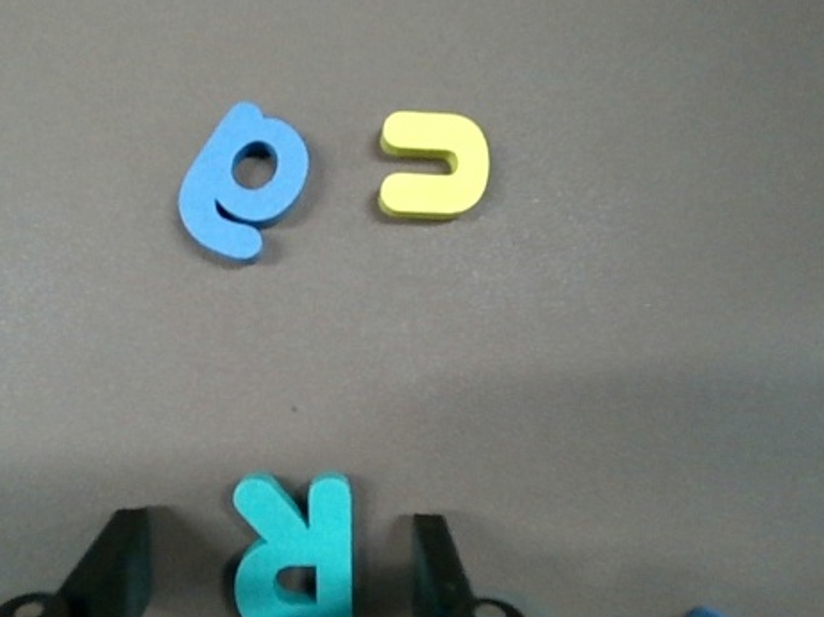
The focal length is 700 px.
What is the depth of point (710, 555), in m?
0.16
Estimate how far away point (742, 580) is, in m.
0.16
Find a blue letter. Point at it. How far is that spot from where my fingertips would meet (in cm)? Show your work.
Where the fingertips would meet: pixel (282, 566), depth ~ 16.4 cm
Blue letter: pixel (294, 542), depth ~ 14.7 cm
Ahead = object depth - fingertip depth = 14.7 - 16.4 = -1.7 cm
Right of the fingertips ~ 0.4 cm
Down from the fingertips ~ -1.2 cm
Total distance = sqrt(ahead**2 + right**2 + down**2) = sqrt((-1.7)**2 + 0.4**2 + (-1.2)**2) = 2.1 cm
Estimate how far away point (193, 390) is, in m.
0.16
